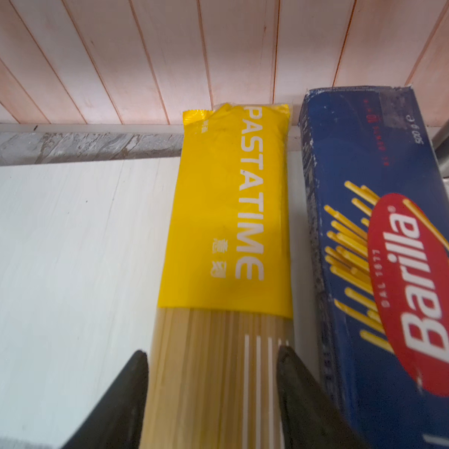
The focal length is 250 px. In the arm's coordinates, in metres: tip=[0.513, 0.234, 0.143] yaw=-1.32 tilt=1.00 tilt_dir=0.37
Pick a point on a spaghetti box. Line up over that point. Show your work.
Spaghetti box: at (390, 272)
Going straight down, the gripper lands at: (219, 365)
Offset right in the image ≈ 0.084 m
Offset up in the image ≈ 0.033 m
Image right, in the arm's axes = (cos(yaw), sin(yaw)) = (cos(-1.32), sin(-1.32)) = (0.248, -0.969)
Image up, in the arm's axes = (-sin(yaw), cos(yaw)) = (0.969, 0.248)
Move = offset right * image right + offset up * image up = 0.084 * (0.248, -0.969) + 0.033 * (0.969, 0.248) = (0.053, -0.073) m
New position = tip + move = (0.513, 0.234) + (0.053, -0.073) = (0.566, 0.161) m
Length of the move = sqrt(0.053^2 + (-0.073)^2) = 0.090 m
Lined up already (within 0.02 m)? 0.090 >= 0.02, so no
